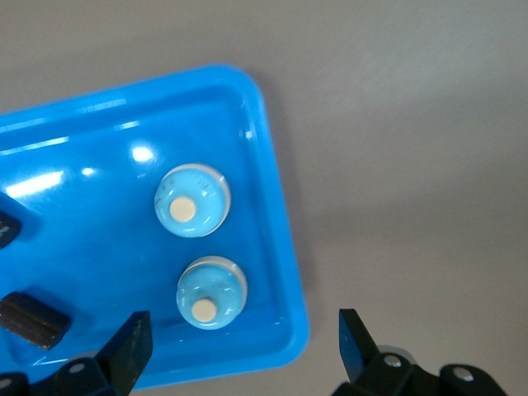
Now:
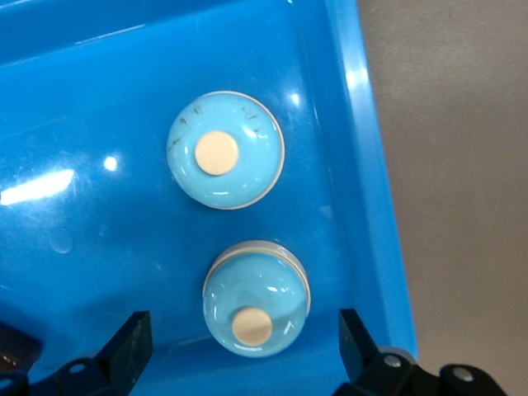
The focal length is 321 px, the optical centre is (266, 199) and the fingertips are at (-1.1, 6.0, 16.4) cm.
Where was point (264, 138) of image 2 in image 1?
[212, 196]
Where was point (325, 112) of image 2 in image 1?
[252, 174]
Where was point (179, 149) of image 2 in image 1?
[161, 205]
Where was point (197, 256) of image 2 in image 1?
[175, 265]
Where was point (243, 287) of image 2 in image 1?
[201, 286]
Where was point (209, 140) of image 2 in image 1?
[178, 202]
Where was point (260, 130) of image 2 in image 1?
[210, 193]
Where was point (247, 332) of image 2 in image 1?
[202, 313]
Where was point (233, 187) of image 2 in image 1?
[194, 227]
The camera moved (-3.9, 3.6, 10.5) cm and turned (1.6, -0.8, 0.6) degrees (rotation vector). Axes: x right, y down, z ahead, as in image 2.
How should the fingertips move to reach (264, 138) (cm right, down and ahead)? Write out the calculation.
Match in image 1: (212, 196)
Lens distortion: small
With the camera's turn undone = (212, 196) rotated by (-1.6, 0.8, -0.6) degrees = (217, 206)
Shift in y = 206 − 138 = 68 px
Pixels from centre = 206 − 199 = 7 px
Depth = (focal length × move down − pixels from centre × move ahead) ÷ shift = (321 × 3.6 − 7 × 10.5) ÷ 68 = (1155.6 − 73.5) ÷ 68 = 1082.1 ÷ 68 = 15.9 cm
Right of the camera = (x − centre x) × depth ÷ focal length = (264 − 266) × 15.9 ÷ 321 = -0.1 cm
Down from the camera = (y − centre y) × depth ÷ focal length = (138 − 199) × 15.9 ÷ 321 = -3.0 cm
From the fingertips = (right, down, depth) − fingertips = (-0.1, -3.0, 15.9) − (-1.1, 6.0, 16.4) = (1.0, -9.0, -0.5) cm
Would the fingertips close on that exact spot? no
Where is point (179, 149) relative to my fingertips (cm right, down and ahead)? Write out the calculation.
Match in image 1: (161, 205)
Lens distortion: small
With the camera's turn undone = (161, 205) rotated by (-1.6, 0.8, -0.6) degrees = (166, 215)
Shift in y = 215 − 149 = 66 px
Pixels from centre = 215 − 199 = 16 px
Depth = (focal length × move down − pixels from centre × move ahead) ÷ shift = (321 × 3.6 − 16 × 10.5) ÷ 66 = (1155.6 − 168) ÷ 66 = 987.6 ÷ 66 = 15.0 cm
Right of the camera = (x − centre x) × depth ÷ focal length = (179 − 266) × 15.0 ÷ 321 = -4.1 cm
Down from the camera = (y − centre y) × depth ÷ focal length = (149 − 199) × 15.0 ÷ 321 = -2.3 cm
From the fingertips = (right, down, depth) − fingertips = (-4.1, -2.3, 15.0) − (-1.1, 6.0, 16.4) = (-3.0, -8.3, -1.4) cm
Would the fingertips close on that exact spot? no
